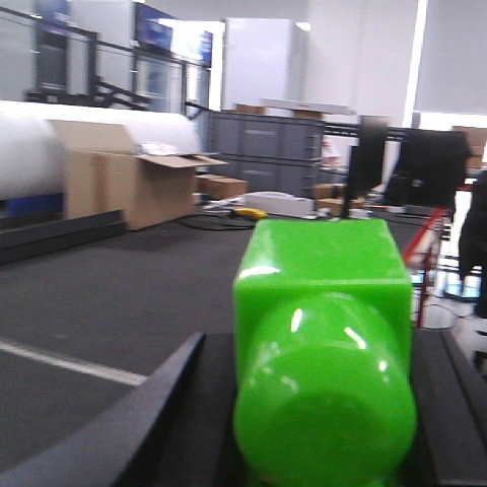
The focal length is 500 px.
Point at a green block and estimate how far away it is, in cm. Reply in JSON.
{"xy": [325, 275], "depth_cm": 9.4}
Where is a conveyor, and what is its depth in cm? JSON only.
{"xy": [101, 294], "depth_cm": 106.7}
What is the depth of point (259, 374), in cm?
8.1
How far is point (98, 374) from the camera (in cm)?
75.7
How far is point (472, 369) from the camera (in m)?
0.103
